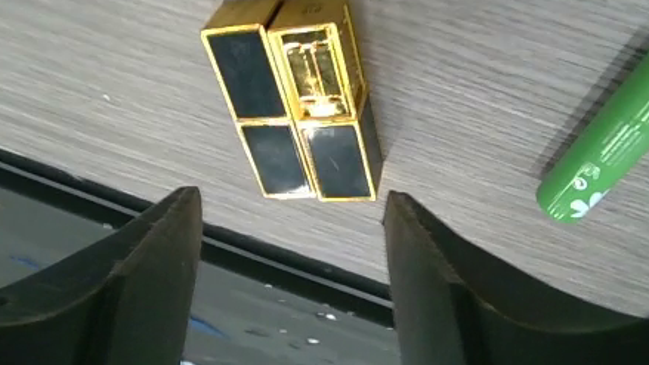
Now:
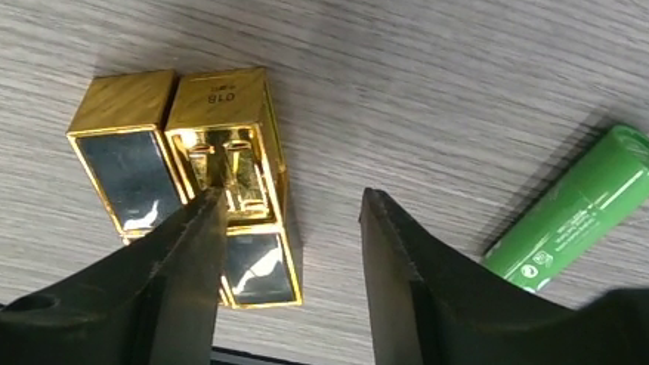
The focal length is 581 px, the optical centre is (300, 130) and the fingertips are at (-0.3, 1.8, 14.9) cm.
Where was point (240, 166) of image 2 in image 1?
[323, 64]
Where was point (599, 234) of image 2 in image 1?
[644, 148]
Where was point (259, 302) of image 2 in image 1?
[340, 195]
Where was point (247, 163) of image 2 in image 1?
[328, 62]
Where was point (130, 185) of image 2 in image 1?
[243, 77]
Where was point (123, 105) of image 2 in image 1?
[241, 17]
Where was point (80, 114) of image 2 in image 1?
[210, 23]
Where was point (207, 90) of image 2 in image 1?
[302, 7]
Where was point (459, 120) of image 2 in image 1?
[511, 40]
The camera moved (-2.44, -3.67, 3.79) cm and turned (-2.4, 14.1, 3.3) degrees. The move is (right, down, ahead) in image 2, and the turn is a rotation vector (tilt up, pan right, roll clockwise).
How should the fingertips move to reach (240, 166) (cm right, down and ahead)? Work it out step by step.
Same point in image 1: (323, 64)
Lens distortion: small
Corrected for the turn = (323, 64) rotated by (2.4, -14.1, -3.3) degrees = (173, 40)
Disparity in y = 40 - 166 = -126 px
Pixels from centre = 40 - 130 = -90 px
Depth = (focal length * move down - pixels from centre * move ahead) / disparity = (581 * (-3.67) - (-90) * 3.79) / (-126) = (-2132.27 - (-341.1)) / (-126) = -1791.17 / (-126) = 14.2 cm
Right of the camera = (x - centre x) * depth / focal length = (240 - 300) * 14.2 / 581 = -1.5 cm
Down from the camera = (y - centre y) * depth / focal length = (166 - 130) * 14.2 / 581 = 0.9 cm
Offset = (right, down, depth) - fingertips = (-1.5, 0.9, 14.2) - (-0.3, 1.8, 14.9) = (-1.2, -0.9, -0.7) cm
Would the fingertips close on that exact spot? maybe
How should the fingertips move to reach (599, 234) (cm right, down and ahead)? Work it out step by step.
Same point in image 1: (644, 148)
Lens distortion: small
Corrected for the turn = (644, 148) rotated by (2.4, -14.1, -3.3) degrees = (472, 109)
Disparity in x = 472 - 599 = -127 px
Pixels from centre = 472 - 300 = 172 px
Depth = (focal length * move right - pixels from centre * move ahead) / disparity = (581 * (-2.44) - 172 * 3.79) / (-127) = (-1417.64 - 651.88) / (-127) = -2069.52 / (-127) = 16.3 cm
Right of the camera = (x - centre x) * depth / focal length = (599 - 300) * 16.3 / 581 = 8.4 cm
Down from the camera = (y - centre y) * depth / focal length = (234 - 130) * 16.3 / 581 = 2.9 cm
Offset = (right, down, depth) - fingertips = (8.4, 2.9, 16.3) - (-0.3, 1.8, 14.9) = (8.7, 1.1, 1.4) cm
Would the fingertips close on that exact spot? no
